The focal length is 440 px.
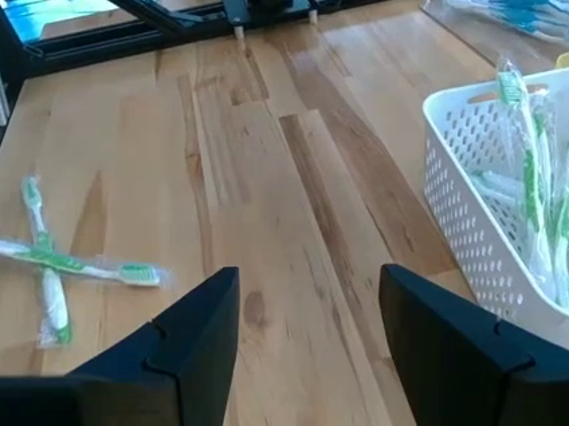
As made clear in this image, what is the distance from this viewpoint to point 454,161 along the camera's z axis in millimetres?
272

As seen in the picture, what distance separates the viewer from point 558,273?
24.9 centimetres

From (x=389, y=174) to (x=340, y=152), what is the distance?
0.054m

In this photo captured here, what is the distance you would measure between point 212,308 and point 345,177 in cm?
32.7

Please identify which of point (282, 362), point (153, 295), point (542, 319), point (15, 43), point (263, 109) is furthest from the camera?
point (15, 43)

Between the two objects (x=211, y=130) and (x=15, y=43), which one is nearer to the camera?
(x=211, y=130)

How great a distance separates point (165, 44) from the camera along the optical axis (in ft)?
1.950

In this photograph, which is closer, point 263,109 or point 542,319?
point 542,319

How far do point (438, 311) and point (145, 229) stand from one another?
1.089ft

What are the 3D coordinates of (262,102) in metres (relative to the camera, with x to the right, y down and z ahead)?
(-0.025, -0.124, 0.484)

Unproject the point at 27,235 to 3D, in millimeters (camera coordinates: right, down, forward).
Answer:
(-232, 20, 385)

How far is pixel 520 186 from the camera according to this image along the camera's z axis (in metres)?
0.289

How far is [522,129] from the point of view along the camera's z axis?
296 millimetres

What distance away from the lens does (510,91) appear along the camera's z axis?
304 mm

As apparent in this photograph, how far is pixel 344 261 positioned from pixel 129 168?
23.9 cm

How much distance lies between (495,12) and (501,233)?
420 mm

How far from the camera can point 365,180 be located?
38.9cm

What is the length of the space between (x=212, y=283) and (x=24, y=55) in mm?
616

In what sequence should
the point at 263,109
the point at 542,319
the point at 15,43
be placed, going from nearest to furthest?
the point at 542,319 → the point at 263,109 → the point at 15,43

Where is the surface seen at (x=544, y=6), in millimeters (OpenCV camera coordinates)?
(299, -239, 499)

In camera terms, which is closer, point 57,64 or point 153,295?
point 153,295

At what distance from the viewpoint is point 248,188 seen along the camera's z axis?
0.397 meters

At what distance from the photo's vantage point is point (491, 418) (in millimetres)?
62
